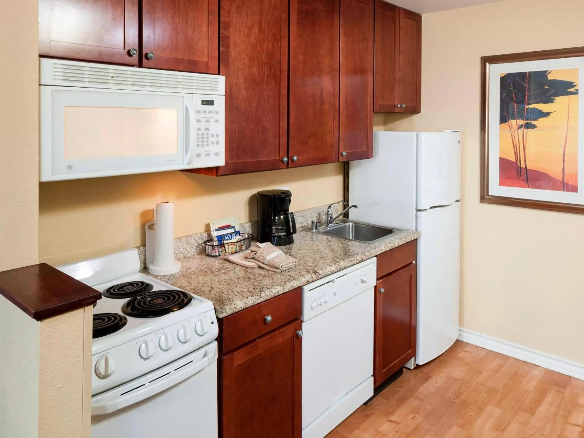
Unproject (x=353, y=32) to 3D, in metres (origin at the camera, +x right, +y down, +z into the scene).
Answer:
(0.36, -1.08, 2.82)

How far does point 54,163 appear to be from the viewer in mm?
1571

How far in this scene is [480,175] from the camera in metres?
3.35

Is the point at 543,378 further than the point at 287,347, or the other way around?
the point at 543,378

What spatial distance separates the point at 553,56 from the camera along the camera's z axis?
2933mm

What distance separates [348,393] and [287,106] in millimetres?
1546

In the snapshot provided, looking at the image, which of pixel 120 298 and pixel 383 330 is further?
pixel 383 330

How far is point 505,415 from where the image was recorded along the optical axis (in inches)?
105

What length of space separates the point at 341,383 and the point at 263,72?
1607 mm

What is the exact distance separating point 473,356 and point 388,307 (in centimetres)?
96

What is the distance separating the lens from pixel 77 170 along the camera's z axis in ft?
5.35

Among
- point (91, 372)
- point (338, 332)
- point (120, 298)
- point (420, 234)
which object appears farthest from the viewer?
point (420, 234)

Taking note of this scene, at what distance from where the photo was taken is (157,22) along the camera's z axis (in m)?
1.84

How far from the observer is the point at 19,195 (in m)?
1.25

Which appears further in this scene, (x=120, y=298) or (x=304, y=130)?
(x=304, y=130)

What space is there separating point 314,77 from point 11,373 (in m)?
1.97

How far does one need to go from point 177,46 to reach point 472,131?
223cm

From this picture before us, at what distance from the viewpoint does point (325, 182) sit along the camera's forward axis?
3316mm

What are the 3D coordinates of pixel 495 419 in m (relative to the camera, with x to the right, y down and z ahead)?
(1.10, 1.09, 2.62)

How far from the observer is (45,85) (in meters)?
1.52

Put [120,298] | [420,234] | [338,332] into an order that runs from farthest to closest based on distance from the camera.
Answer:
1. [420,234]
2. [338,332]
3. [120,298]

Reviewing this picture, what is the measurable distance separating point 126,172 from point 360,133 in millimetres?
1613

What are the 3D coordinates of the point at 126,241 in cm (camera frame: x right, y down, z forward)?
(-75, 10, 221)
